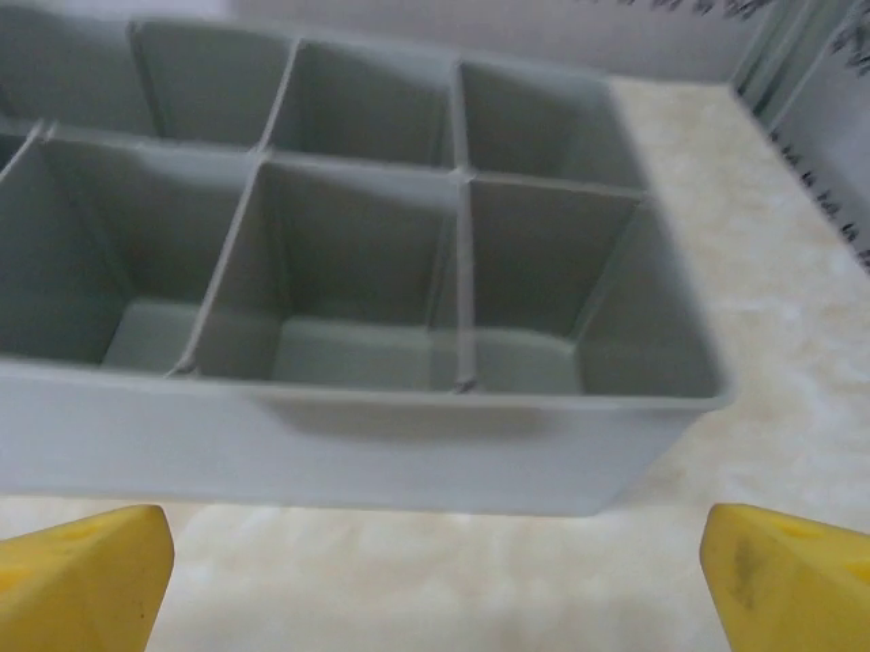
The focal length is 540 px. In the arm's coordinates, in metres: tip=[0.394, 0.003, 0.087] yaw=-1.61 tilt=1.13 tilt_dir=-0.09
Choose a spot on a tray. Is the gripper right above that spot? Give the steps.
Tray: at (409, 435)
Spot straight below the gripper: (405, 625)
Error right in the image ≈ -0.004 m
Error up in the image ≈ 0.030 m
Image right, in the arm's axes = (cos(yaw), sin(yaw)) = (cos(-1.61), sin(-1.61)) = (-0.039, -0.999)
Image up, in the arm's axes = (-sin(yaw), cos(yaw)) = (0.999, -0.039)
Move = error right · image right + error up · image up = -0.004 · (-0.039, -0.999) + 0.030 · (0.999, -0.039) = (0.030, 0.003) m
New position = tip + move = (0.394, 0.003) + (0.030, 0.003) = (0.424, 0.006) m
Distance to move = √(0.030² + 0.003²) = 0.030 m
Lined up (within 0.02 m)? 0.030 ≥ 0.02, so no
